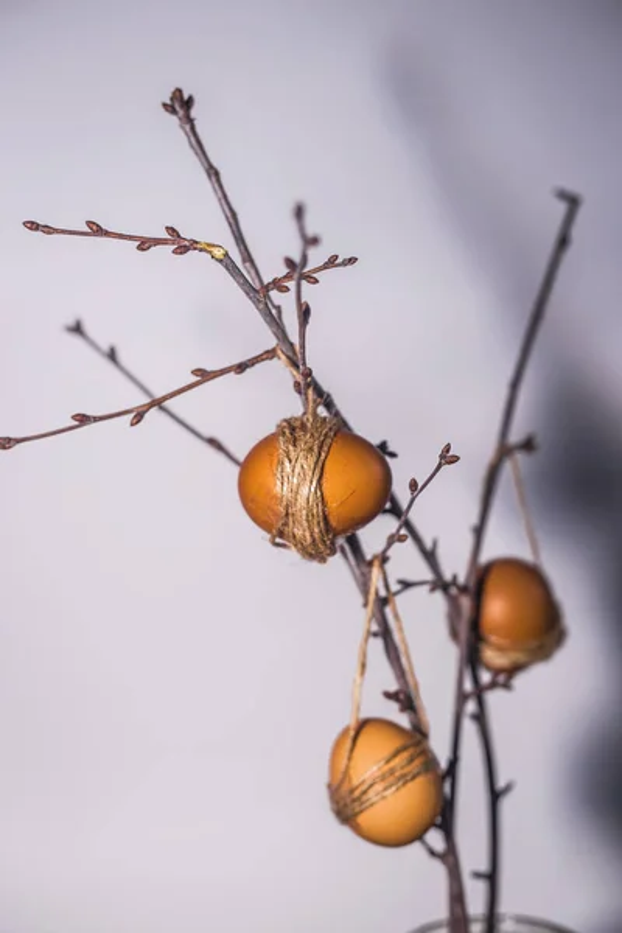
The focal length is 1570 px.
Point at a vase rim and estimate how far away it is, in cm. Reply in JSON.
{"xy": [503, 918], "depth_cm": 66.4}
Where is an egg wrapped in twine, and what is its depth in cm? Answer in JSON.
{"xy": [313, 484], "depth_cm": 57.1}
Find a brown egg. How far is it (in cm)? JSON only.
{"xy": [339, 482], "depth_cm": 57.4}
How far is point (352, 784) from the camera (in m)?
0.578
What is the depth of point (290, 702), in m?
0.795
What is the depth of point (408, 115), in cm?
74.5
